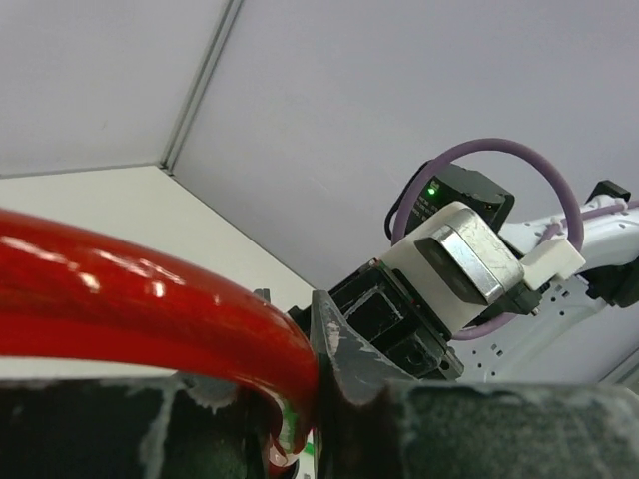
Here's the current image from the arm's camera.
the surface at (201, 297) depth value: 5.9 centimeters.
camera-to-surface at (471, 198) distance: 27.6 centimeters.
spatial distance the surface at (241, 35) to the surface at (397, 56): 34.7 centimeters.
lens-to-surface at (432, 286) distance: 23.2 centimeters.
